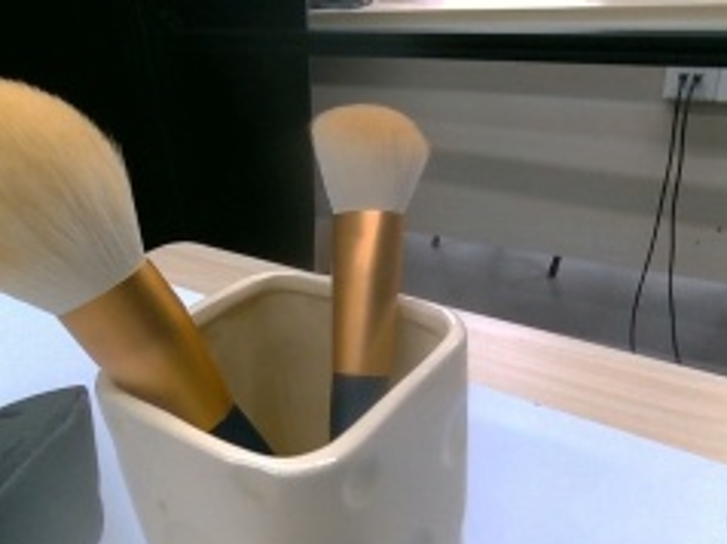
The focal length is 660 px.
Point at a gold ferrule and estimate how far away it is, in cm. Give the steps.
Location: (135, 331)
Endpoints: (119, 384), (193, 330)
Span in pixels = sqrt((193 - 119)^2 + (384 - 330)^2) = 92 px
True span ≈ 2.3 cm
Depth = focal length * true span / span in pixels = 660 * 2.3 / 92 = 16.5 cm
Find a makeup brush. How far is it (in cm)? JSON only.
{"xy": [13, 175], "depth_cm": 13.7}
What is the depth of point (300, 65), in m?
1.171
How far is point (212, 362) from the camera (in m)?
0.175
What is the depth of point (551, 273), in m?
1.867
